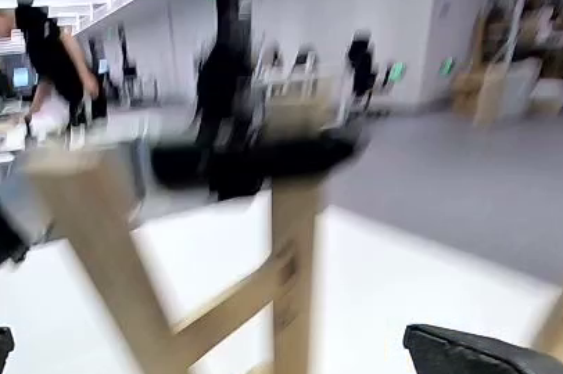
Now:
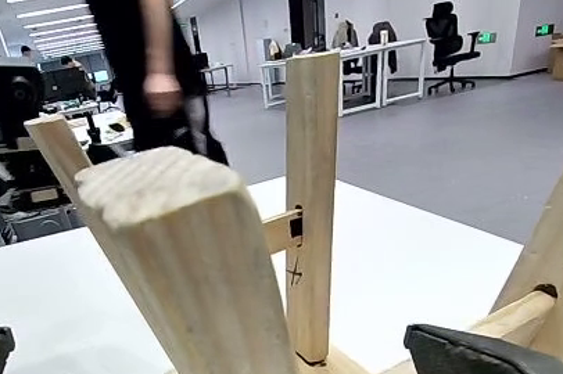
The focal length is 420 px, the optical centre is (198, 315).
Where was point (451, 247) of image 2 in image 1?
[441, 274]
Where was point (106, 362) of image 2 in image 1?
out of view
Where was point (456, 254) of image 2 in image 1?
[450, 281]
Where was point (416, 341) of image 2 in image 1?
on the gripper
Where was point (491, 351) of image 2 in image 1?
on the gripper
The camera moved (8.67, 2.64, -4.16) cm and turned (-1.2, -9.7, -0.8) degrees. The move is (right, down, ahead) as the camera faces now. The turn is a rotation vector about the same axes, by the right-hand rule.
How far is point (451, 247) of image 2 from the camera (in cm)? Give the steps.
Match in image 1: (441, 274)
Lens distortion: small
With the camera's turn undone = (441, 274) rotated by (1.2, 9.7, 0.8) degrees = (549, 264)
Disparity in x = 549 - 451 = 98 px
Pixels from centre = 549 - 198 = 351 px
Depth = (focal length * move right - pixels from centre * move ahead) / disparity = (420 * 8.67 - 351 * (-4.16)) / 98 = (3641.4 - (-1460.16)) / 98 = 5101.56 / 98 = 52.1 cm
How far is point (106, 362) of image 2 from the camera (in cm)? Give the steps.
Match in image 1: out of view, so can't triangulate
Estimated depth ~ 43.5 cm
